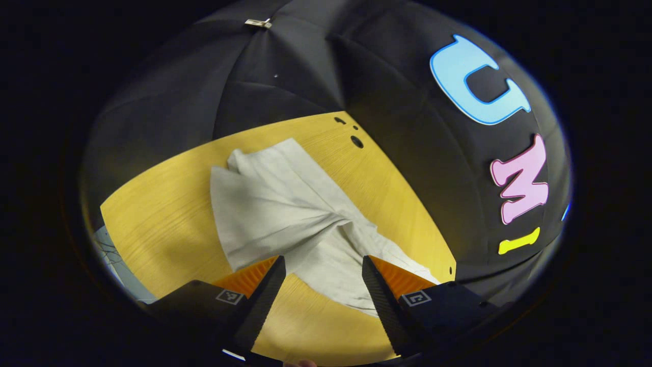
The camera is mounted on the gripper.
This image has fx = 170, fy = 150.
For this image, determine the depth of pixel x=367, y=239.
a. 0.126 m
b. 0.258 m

b.

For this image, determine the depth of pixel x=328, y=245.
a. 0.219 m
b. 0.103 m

a.

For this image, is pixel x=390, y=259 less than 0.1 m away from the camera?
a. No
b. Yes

a.

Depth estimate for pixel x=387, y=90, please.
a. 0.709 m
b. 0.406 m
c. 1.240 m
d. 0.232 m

b.

